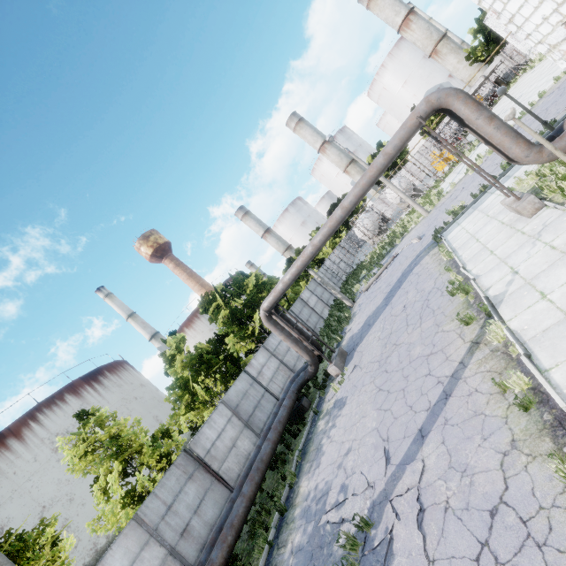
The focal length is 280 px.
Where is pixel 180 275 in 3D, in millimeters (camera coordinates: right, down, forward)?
(-26078, -1919, 72250)

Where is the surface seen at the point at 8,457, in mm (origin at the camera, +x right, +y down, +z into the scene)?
(-52639, 33482, 54250)

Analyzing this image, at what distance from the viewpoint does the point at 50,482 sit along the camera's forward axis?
179 feet

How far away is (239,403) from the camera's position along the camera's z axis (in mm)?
16078

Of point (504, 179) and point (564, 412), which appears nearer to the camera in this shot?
point (564, 412)

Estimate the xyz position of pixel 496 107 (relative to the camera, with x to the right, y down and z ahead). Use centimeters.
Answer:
(2564, -2107, 3397)

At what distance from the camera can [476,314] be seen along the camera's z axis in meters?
8.30

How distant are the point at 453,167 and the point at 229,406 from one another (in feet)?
98.7

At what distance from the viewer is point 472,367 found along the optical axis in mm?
6914

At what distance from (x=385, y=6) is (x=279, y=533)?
10704 cm

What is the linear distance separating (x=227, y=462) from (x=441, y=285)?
12.6 meters

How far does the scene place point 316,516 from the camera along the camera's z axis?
7.96m

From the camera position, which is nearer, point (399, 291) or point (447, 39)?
point (399, 291)

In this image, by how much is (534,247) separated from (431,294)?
4146 mm

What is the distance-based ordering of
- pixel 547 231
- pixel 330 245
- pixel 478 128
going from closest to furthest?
pixel 547 231 → pixel 478 128 → pixel 330 245

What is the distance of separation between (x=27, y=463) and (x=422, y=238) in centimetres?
7844

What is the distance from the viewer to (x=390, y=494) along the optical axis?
6.23 meters

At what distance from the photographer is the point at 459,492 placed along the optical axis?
503cm

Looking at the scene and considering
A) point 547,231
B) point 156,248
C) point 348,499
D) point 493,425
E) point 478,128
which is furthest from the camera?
point 156,248

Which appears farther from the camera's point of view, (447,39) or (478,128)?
(447,39)

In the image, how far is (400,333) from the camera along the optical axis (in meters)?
11.8

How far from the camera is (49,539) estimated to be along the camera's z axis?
38.4 feet

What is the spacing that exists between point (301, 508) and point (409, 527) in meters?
4.71
